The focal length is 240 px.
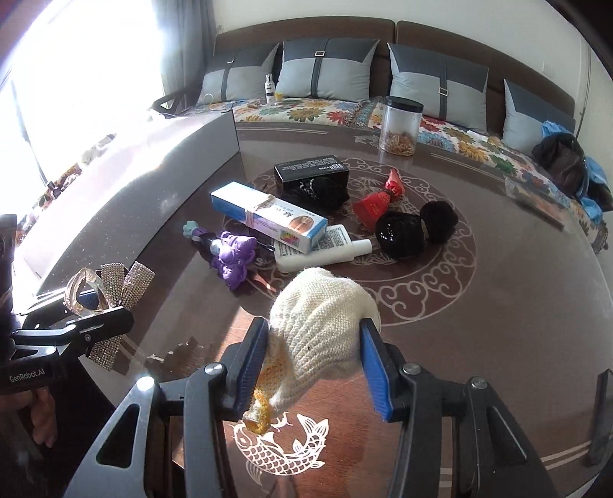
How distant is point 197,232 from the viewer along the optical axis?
0.261 meters

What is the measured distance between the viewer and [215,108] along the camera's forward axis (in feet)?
3.616

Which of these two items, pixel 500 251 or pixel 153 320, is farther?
pixel 500 251

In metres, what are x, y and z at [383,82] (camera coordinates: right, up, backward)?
(0.412, 1.001, -0.984)

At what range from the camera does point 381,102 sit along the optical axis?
1001 millimetres

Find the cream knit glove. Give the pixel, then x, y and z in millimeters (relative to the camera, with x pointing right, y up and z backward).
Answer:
(322, 325), at (5, -27, -98)

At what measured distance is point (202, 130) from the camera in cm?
33.1

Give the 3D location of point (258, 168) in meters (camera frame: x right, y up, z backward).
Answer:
(-0.094, 0.172, -0.404)

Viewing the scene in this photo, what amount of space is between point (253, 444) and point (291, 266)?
0.176m

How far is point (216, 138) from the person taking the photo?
378 millimetres

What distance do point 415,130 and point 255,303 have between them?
1.476ft

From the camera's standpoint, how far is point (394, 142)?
0.428m

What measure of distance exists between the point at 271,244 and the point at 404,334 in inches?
6.49

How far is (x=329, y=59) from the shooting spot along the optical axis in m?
0.908

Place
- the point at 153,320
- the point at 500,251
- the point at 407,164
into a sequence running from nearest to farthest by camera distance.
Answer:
the point at 153,320
the point at 500,251
the point at 407,164

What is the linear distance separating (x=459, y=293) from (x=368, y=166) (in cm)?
27.9

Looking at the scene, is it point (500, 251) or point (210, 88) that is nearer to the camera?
point (500, 251)

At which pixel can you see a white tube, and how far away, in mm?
[325,249], 248 mm

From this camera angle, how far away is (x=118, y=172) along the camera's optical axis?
0.259m
